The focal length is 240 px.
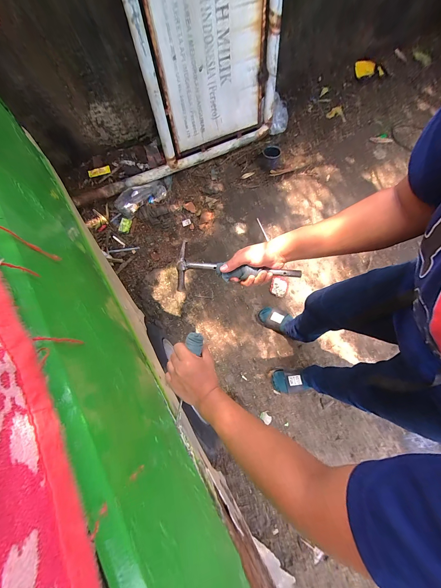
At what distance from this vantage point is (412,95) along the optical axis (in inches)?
62.17

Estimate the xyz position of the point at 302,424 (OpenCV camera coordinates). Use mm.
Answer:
(370, 598, 1085)

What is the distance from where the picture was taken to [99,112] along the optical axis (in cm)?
119.8

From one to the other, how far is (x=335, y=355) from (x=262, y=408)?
0.43 meters

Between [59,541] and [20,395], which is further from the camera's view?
[20,395]

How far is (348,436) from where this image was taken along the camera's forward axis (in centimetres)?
108.0

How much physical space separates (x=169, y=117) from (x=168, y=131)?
0.06 metres

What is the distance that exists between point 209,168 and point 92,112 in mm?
634

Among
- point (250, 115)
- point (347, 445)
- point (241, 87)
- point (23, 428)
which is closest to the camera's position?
point (23, 428)

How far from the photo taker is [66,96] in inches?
42.86

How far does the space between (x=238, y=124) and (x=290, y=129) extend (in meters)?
0.35

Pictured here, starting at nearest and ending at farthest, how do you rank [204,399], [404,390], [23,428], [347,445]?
[23,428], [204,399], [404,390], [347,445]

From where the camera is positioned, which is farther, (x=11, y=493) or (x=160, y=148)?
(x=160, y=148)

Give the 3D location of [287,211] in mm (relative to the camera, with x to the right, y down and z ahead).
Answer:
(368, -453, 1371)

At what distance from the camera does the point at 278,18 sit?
3.505 ft

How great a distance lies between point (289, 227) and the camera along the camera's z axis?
1352mm

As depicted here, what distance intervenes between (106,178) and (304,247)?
1327 mm

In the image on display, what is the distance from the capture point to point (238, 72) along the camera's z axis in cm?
117.7

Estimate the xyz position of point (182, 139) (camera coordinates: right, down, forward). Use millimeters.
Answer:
(-208, -817, 1296)

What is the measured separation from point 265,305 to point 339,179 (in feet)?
2.88

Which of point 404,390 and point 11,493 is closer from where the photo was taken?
point 11,493

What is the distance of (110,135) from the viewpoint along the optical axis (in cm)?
130.8

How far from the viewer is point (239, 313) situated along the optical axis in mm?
1212
